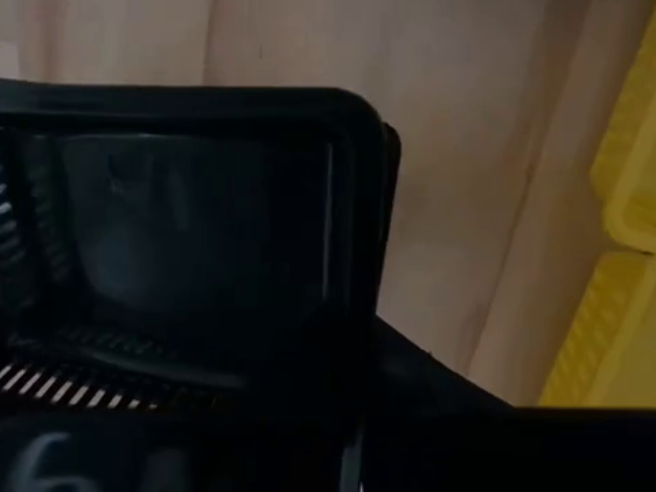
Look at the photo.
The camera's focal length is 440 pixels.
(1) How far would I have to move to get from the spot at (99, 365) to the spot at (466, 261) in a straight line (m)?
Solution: about 0.16 meters
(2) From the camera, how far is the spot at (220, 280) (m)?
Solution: about 0.18 meters
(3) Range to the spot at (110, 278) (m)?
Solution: about 0.19 meters
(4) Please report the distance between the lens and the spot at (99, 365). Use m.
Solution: about 0.18 meters
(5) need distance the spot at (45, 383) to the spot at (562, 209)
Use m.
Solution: about 0.21 meters
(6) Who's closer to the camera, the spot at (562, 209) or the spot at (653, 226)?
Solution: the spot at (653, 226)
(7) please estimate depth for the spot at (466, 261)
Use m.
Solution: about 0.19 meters
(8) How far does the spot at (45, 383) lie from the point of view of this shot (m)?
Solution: about 0.17 meters
